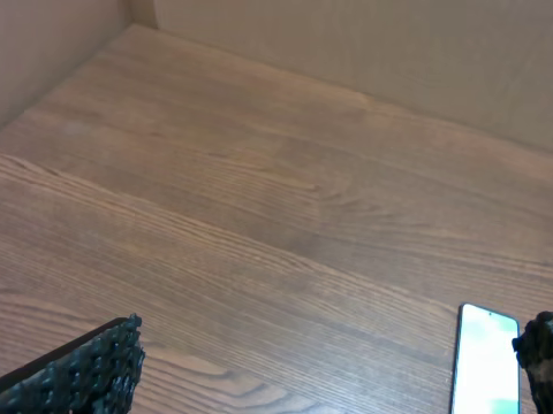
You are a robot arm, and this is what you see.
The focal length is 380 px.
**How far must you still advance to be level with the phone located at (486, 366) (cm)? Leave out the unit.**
24.7

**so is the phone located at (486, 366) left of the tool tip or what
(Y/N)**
N

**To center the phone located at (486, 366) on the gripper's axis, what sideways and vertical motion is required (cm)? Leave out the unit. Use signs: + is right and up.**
(20.1, -29.6)

